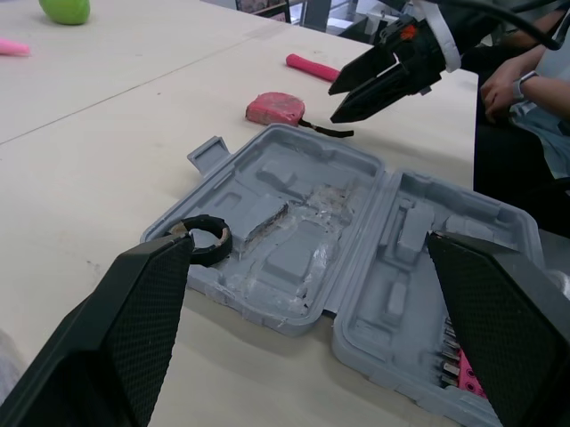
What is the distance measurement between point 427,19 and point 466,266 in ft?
0.902

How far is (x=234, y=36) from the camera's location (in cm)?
62.5

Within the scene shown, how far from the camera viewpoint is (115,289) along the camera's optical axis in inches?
2.56

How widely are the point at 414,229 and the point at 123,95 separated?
34.6 centimetres

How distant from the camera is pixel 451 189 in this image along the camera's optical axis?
0.300m

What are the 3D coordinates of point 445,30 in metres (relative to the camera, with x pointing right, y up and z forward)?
(0.133, 0.149, 0.277)

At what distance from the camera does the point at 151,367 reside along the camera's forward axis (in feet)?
0.240

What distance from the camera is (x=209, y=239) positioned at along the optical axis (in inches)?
9.16

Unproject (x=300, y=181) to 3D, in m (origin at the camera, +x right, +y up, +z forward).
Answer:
(0.015, 0.027, 0.293)

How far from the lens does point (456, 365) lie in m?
0.184

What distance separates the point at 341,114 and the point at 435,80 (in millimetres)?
87

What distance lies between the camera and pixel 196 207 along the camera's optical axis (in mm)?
251

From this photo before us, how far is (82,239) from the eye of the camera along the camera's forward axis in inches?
9.21

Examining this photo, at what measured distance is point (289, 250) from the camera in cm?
23.8

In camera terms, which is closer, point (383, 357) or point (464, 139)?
point (383, 357)

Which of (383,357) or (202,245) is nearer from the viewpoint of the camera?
(383,357)

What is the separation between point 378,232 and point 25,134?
322 mm

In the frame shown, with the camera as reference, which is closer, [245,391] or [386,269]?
[245,391]

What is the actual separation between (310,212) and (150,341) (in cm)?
20.6

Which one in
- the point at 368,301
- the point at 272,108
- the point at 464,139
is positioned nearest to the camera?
the point at 368,301

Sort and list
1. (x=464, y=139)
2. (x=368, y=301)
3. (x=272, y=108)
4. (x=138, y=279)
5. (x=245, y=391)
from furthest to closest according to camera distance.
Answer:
(x=464, y=139) → (x=272, y=108) → (x=368, y=301) → (x=245, y=391) → (x=138, y=279)

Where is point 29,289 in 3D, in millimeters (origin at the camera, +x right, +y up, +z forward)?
(-148, -44, 203)

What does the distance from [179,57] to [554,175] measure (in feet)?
2.982
